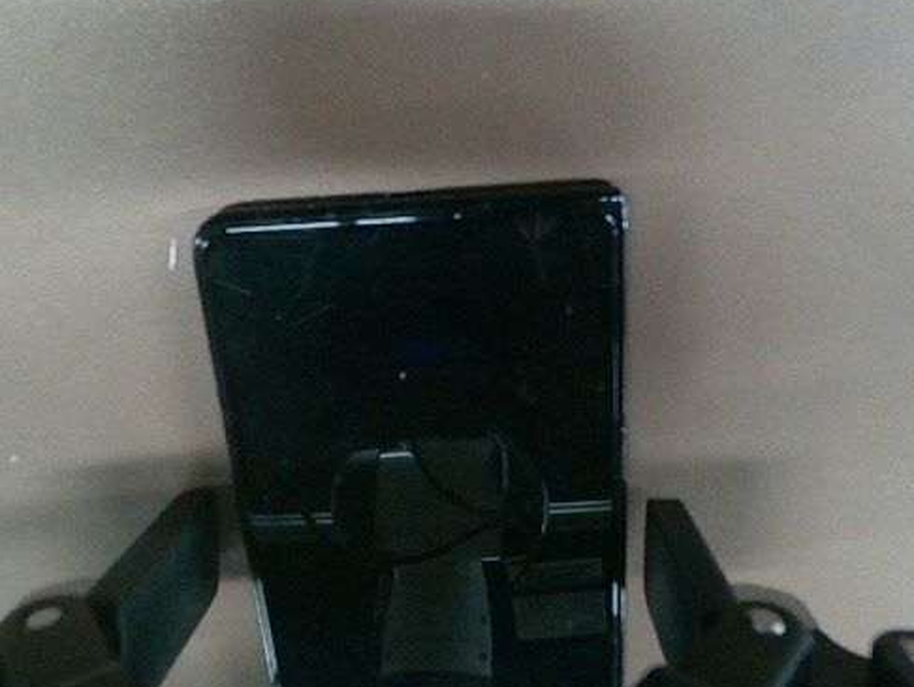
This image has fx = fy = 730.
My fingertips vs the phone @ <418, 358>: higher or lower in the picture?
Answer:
lower
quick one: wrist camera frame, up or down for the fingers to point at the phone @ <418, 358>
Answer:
up
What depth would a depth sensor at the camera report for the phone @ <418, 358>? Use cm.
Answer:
12.3 centimetres
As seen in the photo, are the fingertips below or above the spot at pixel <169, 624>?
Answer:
above
